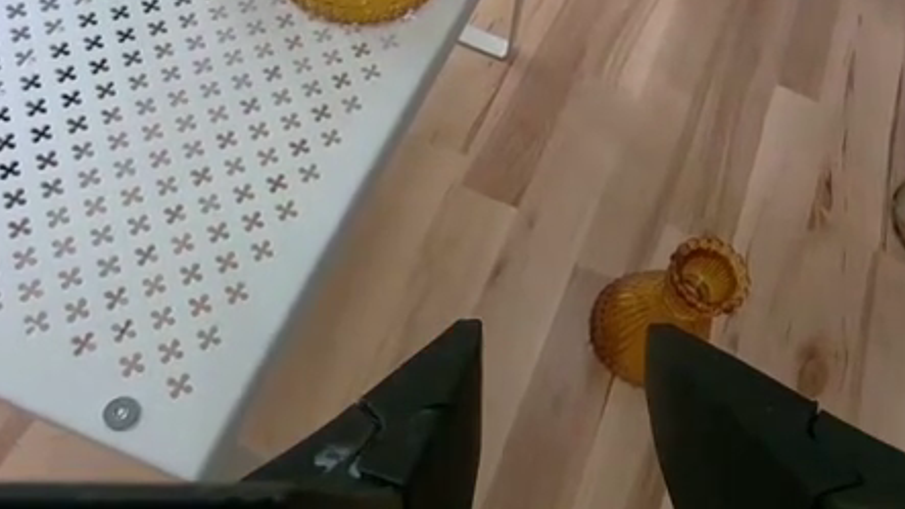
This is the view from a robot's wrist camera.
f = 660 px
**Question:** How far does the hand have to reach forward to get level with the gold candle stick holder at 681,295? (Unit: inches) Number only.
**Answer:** 7.4

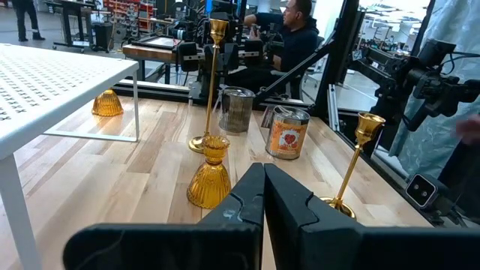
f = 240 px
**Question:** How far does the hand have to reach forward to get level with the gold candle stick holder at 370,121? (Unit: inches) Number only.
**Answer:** 7.6

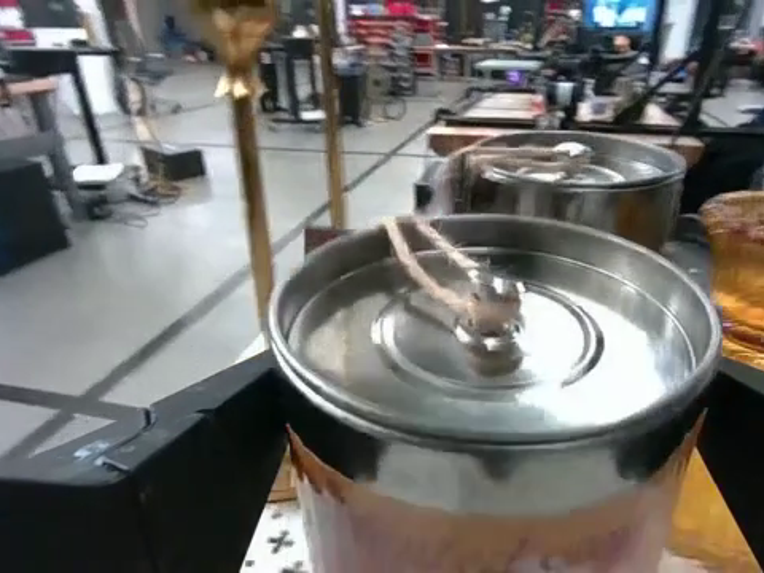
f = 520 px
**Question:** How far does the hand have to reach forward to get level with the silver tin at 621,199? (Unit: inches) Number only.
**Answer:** 2.4

